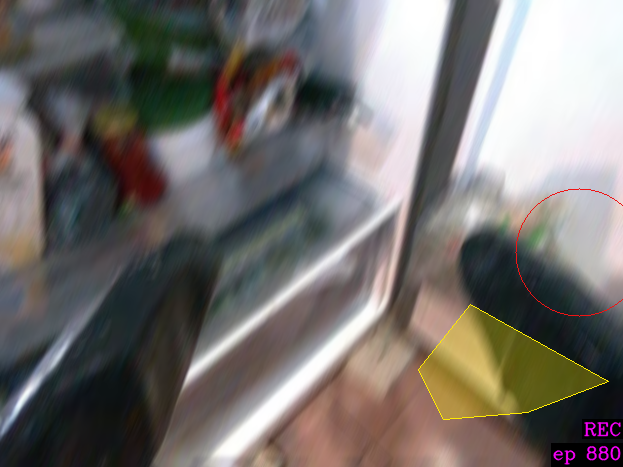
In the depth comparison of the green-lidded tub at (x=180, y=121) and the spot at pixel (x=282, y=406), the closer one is the green-lidded tub at (x=180, y=121).
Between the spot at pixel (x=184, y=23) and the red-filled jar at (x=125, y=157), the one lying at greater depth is the spot at pixel (x=184, y=23).
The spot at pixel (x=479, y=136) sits 41.1 cm from the camera.
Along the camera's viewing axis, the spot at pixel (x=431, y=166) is 47.8 cm out.
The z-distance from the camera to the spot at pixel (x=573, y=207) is 37.6 cm.
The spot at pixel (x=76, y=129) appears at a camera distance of 34.7 cm.
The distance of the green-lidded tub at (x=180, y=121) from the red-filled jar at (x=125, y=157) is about 6.5 cm.
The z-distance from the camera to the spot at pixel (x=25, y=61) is 31.9 cm.
